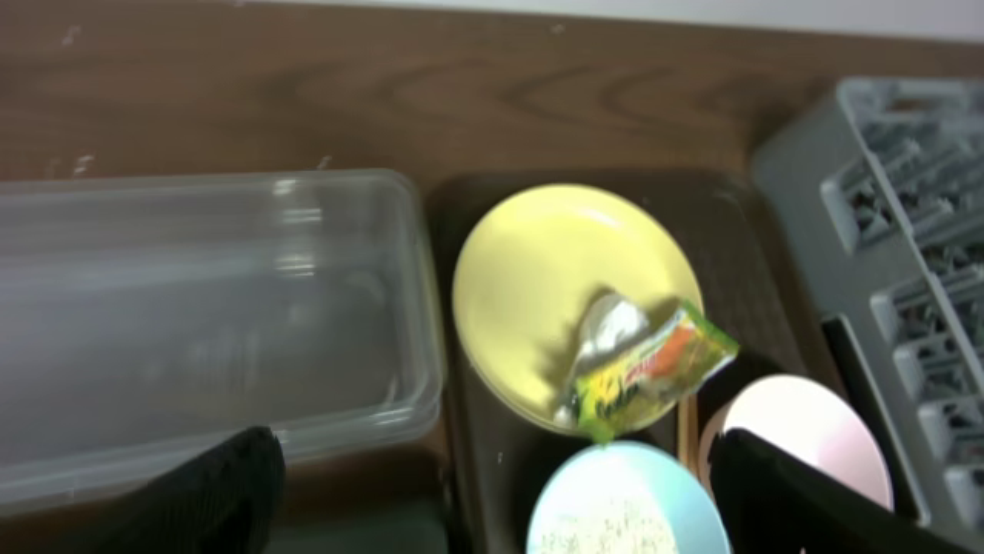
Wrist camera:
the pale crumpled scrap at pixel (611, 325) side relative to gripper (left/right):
right
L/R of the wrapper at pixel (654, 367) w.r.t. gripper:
right
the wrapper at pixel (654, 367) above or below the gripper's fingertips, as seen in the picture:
above
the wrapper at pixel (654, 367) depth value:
336 mm
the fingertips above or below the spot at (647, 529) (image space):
above
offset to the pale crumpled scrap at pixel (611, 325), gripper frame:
right: 78 mm, down: 104 mm and forward: 217 mm
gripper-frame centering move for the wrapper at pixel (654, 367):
right: 107 mm and down: 129 mm
